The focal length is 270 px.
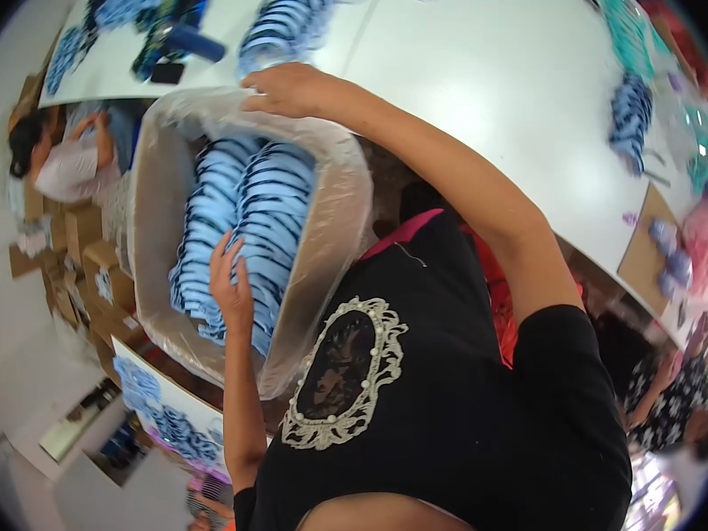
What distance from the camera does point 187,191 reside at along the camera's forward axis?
1.761 feet

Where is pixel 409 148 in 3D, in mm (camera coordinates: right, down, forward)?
(53, -110, 239)

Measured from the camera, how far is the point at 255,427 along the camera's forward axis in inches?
15.31

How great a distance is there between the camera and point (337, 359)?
323 millimetres

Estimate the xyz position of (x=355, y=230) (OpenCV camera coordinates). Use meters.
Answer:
(0.002, -0.061, 0.476)

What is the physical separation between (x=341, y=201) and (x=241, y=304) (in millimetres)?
226

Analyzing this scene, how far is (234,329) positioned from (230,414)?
0.149 metres

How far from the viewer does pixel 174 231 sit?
565mm

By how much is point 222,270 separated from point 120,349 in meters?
1.459

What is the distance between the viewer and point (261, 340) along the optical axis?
60.4 centimetres

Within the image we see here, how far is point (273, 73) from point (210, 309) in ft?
1.780

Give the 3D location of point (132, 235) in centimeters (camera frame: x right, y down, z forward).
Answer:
(-46.6, -6.5, 43.2)

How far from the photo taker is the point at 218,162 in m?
0.502

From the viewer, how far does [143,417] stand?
1.355 metres

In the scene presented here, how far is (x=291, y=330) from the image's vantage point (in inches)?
18.79

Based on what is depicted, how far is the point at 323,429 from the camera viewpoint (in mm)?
219
